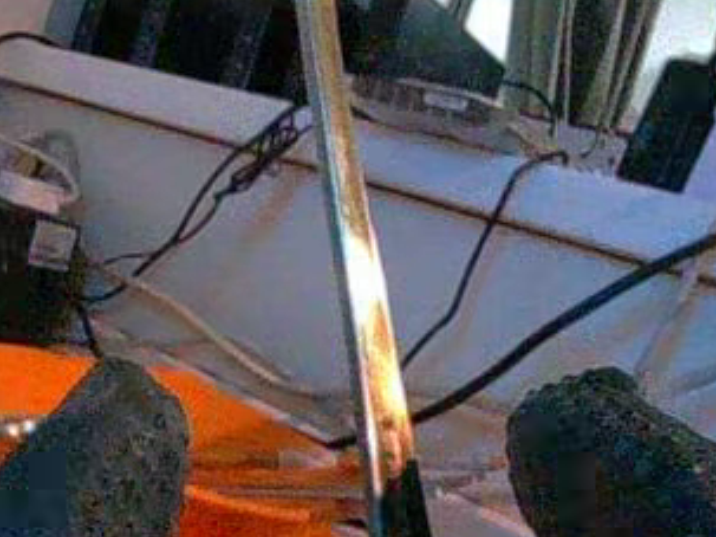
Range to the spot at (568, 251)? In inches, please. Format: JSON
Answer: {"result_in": 20.9}
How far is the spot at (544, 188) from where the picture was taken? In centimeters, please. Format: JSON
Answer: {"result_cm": 53.7}
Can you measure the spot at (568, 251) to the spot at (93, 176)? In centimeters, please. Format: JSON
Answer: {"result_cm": 40.2}
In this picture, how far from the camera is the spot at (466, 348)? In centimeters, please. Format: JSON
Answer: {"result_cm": 54.9}
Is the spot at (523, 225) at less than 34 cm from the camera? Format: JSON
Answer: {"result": false}
